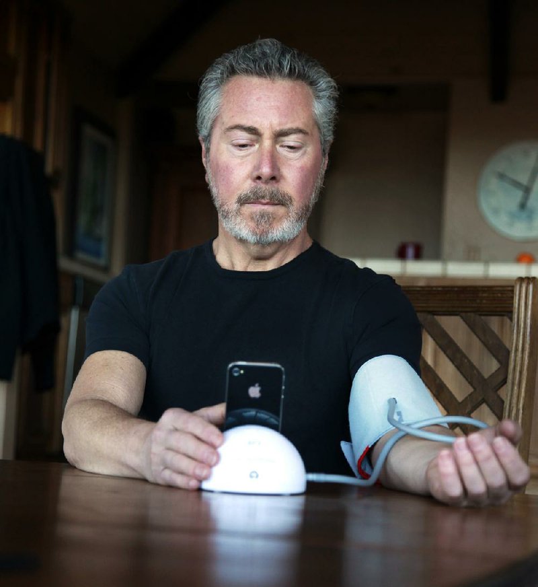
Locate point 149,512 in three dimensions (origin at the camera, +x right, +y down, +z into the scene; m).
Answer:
(-0.09, 0.17, 0.76)

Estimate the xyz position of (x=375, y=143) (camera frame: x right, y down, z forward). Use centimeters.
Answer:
(86, -121, 772)

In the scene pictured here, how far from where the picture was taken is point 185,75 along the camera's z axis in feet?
23.1

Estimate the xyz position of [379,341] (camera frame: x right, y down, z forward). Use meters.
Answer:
(0.16, 0.07, 1.41)

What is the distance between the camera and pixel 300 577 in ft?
1.65

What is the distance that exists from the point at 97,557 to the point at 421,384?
2.68ft

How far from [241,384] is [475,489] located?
0.93 ft

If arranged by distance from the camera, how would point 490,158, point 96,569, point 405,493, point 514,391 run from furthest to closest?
point 490,158 > point 514,391 > point 405,493 > point 96,569

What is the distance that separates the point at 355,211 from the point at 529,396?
632 centimetres

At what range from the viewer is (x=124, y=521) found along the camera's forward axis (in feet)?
2.27

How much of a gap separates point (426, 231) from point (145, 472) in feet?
22.0

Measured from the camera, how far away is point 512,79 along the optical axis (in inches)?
258

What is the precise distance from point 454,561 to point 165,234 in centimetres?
732

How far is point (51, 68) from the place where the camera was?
5.56 metres

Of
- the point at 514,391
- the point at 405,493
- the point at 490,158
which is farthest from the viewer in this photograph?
the point at 490,158

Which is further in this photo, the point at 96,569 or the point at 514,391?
the point at 514,391

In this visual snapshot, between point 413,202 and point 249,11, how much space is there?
1979 mm

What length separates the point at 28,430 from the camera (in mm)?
5477

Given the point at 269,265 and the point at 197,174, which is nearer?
the point at 269,265

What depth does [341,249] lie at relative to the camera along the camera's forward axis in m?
7.77

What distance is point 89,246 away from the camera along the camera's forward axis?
253 inches

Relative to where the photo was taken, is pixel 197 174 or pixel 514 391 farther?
pixel 197 174

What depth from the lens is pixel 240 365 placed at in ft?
3.43
